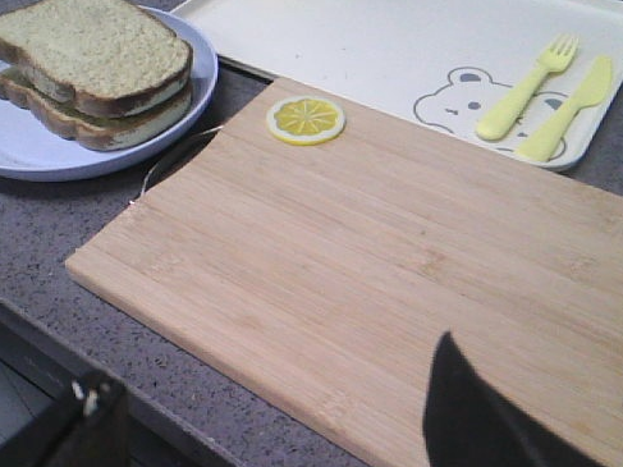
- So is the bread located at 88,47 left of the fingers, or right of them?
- Left.
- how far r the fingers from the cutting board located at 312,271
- Roughly 10.1 inches.
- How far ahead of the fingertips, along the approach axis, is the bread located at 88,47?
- Roughly 15.4 inches.
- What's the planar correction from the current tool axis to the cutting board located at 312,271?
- Right: 1.0 inches / down: 3.1 inches.
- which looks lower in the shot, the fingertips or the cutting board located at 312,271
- The fingertips.
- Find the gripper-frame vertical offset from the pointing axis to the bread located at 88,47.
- Up: 1.5 inches.
